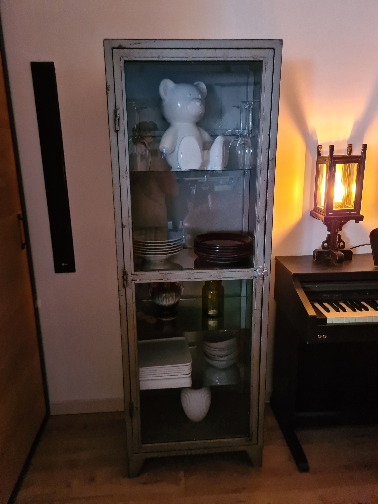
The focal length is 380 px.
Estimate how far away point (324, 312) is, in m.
1.595
